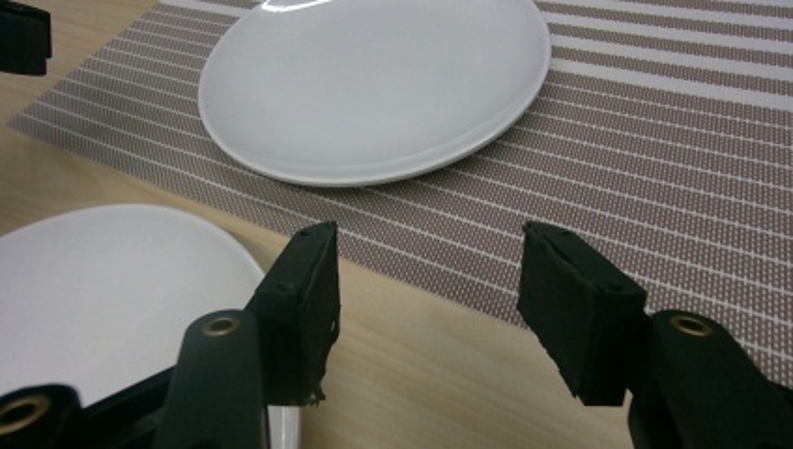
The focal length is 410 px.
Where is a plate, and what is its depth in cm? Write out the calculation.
Position in the image: (360, 90)
Opposite edges: (199, 93), (535, 93)
Apparent size = 535 − 199 = 336 px
Actual size ≈ 18.4 cm
Distance = focal length × actual size ÷ apparent size = 410 × 18.4 ÷ 336 = 22.5 cm
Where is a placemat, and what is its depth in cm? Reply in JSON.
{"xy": [642, 158], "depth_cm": 19.1}
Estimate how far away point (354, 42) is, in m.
0.265
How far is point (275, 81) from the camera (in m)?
0.254
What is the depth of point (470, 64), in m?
0.237
